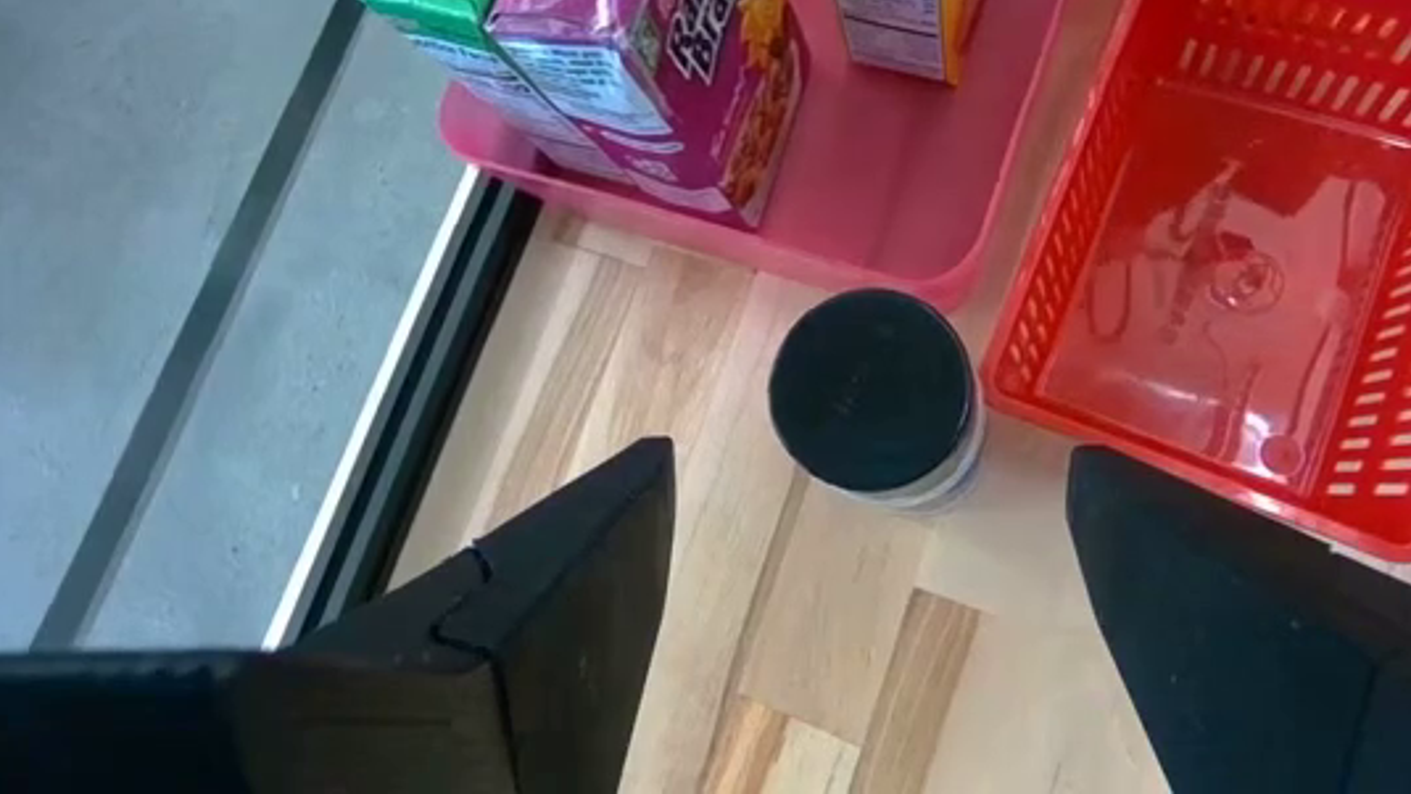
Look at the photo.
Q: How broad is the dark-lidded jar at <871, 394> in centimetres? No need to be exact.
A: Approx. 5cm.
Q: How far does the dark-lidded jar at <871, 394> sit from the red basket at <1290, 296> in centimetres? No need to be exact.
A: Approx. 17cm.
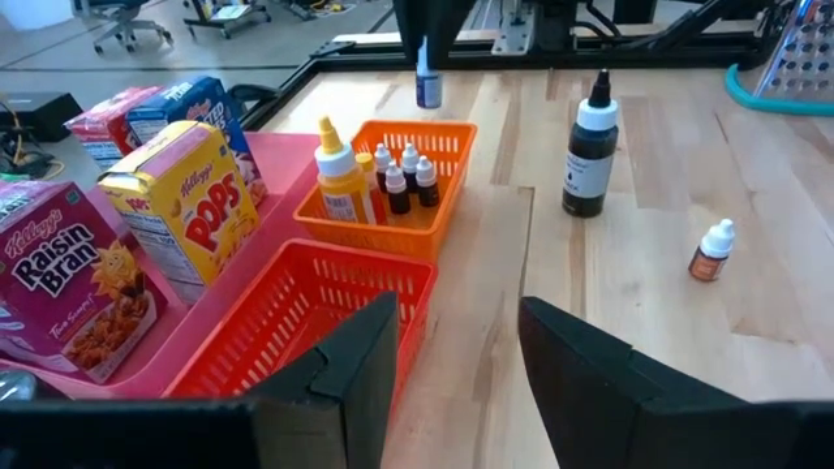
Q: How broad is the black bottle at <589, 150> in centimetres? No need to be exact.
A: Approx. 3cm.
Q: How far does the dropper bottle at <712, 250> sit from the black bottle at <589, 150> in centimetres? No need to be exact.
A: Approx. 11cm.
